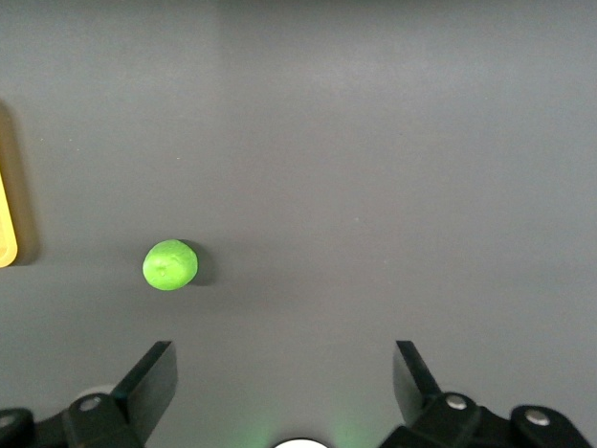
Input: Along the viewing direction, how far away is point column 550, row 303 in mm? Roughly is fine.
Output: About 628 mm from the camera.
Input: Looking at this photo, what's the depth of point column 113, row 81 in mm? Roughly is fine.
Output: Point column 113, row 81 sits about 543 mm away.
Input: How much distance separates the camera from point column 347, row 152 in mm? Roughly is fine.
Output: It's about 567 mm away.
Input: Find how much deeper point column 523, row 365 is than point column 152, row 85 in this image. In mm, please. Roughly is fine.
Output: 113 mm behind.
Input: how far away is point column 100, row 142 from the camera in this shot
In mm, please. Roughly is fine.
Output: About 564 mm.
